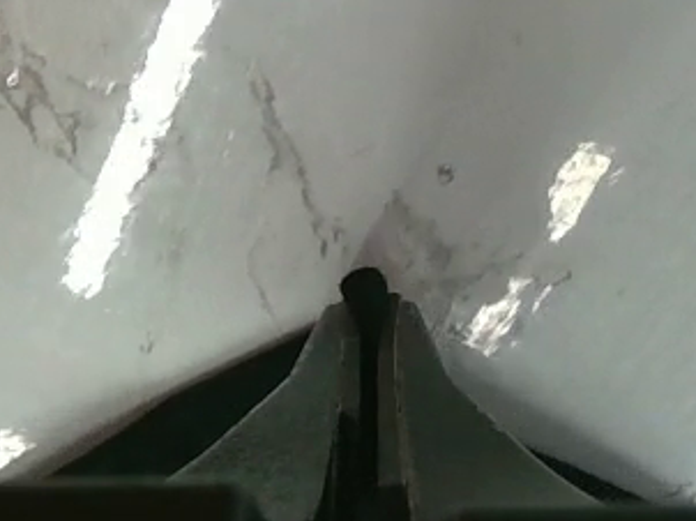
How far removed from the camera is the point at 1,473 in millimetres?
179

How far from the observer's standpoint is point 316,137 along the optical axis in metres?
0.142

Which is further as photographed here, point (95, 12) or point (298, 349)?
point (298, 349)

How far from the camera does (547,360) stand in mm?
157

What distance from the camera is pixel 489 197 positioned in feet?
0.473

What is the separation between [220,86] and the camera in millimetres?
140

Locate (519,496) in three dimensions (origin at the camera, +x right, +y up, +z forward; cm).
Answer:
(1.5, -2.0, 7.7)

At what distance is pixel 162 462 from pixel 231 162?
6.3cm

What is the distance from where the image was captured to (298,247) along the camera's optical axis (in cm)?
15.1

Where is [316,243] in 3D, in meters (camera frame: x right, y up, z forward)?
(-0.005, 0.003, 0.151)

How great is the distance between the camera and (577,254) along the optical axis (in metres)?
0.147

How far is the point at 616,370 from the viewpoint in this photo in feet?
0.513

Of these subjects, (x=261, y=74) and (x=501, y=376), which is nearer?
(x=261, y=74)

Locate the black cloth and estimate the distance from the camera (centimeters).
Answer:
(365, 280), 15.2 centimeters

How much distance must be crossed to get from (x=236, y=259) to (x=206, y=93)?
29 mm

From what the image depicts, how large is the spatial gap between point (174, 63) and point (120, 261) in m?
0.037

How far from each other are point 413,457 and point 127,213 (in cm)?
8.3
